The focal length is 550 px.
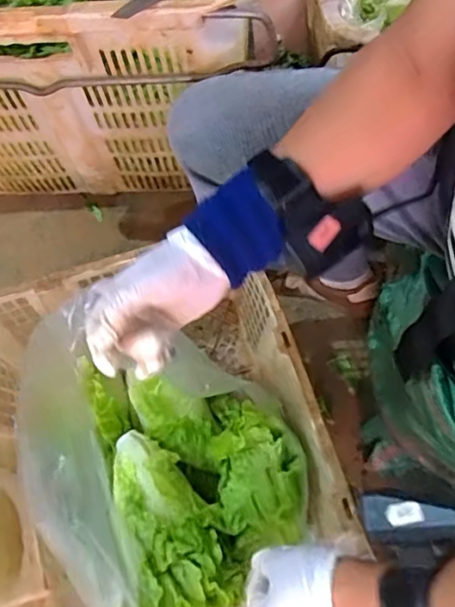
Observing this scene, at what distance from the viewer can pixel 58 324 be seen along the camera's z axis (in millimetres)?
544

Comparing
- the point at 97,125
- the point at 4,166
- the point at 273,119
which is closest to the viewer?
the point at 273,119

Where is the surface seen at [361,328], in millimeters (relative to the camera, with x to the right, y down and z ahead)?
(200, 30, 854)

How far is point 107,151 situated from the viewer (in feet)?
2.24

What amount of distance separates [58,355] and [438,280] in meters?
0.39

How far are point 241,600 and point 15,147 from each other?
54.5 centimetres

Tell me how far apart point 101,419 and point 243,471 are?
17.2 cm

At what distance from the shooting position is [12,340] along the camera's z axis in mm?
714

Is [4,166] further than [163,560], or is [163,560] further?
[4,166]

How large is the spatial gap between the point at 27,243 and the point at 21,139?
1.092ft

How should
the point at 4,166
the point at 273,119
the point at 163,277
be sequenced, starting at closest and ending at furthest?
1. the point at 163,277
2. the point at 273,119
3. the point at 4,166

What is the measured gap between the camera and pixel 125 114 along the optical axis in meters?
0.61

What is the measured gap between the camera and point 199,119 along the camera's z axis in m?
0.50

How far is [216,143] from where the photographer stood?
503mm

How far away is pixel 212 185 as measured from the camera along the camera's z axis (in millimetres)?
531

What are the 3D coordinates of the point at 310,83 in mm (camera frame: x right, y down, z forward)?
(79, -208, 494)

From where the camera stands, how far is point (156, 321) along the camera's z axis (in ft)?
1.44

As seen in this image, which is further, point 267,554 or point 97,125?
point 97,125

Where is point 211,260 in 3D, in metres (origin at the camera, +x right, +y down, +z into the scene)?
(-0.013, -0.034, 0.413)

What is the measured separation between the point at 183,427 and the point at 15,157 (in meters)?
0.40

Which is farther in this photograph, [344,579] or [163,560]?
[163,560]

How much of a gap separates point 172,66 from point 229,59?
0.06m

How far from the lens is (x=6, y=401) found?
70.1 cm
